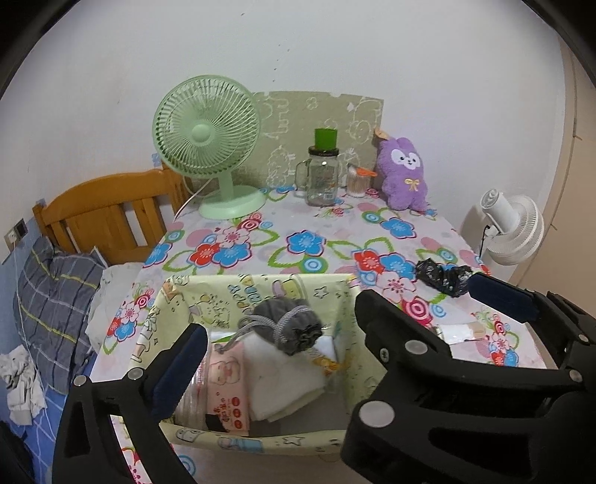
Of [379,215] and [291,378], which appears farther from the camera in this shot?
[379,215]

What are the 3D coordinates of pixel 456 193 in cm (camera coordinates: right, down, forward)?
(58.1, -24.9, 68.0)

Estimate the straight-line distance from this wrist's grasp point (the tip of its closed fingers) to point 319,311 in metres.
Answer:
0.11

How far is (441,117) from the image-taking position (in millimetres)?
513

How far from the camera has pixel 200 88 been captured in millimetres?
293

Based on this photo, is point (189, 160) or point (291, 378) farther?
point (189, 160)

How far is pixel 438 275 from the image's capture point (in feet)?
1.08

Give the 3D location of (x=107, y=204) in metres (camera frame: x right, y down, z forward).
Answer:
(-0.683, -0.197, 0.581)

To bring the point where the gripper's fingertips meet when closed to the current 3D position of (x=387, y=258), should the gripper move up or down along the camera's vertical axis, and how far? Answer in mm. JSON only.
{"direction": "up", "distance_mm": 38}

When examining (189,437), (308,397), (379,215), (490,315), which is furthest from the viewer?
(379,215)

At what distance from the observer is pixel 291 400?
163 mm

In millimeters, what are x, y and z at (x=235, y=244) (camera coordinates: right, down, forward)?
(-125, -30, 429)

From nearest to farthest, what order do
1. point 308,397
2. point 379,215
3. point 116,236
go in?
point 308,397
point 379,215
point 116,236

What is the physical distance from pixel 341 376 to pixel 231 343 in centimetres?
11.5

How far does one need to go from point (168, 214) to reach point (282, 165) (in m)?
0.41

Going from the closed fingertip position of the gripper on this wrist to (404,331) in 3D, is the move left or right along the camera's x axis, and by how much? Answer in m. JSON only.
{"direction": "right", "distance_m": 0.037}

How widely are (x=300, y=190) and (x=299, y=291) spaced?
473mm

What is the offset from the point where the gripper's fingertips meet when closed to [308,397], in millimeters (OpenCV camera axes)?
(7, 80, 38)

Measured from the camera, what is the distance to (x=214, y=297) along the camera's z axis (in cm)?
22.4

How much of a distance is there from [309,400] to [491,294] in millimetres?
163

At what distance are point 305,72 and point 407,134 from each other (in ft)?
1.13

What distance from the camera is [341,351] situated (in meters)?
0.22

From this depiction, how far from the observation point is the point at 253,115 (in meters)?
0.36

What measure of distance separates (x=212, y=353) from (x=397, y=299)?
0.26m

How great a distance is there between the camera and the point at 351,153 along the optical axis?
60.6 cm

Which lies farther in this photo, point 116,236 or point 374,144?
point 116,236

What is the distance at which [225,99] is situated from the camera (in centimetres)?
31.5
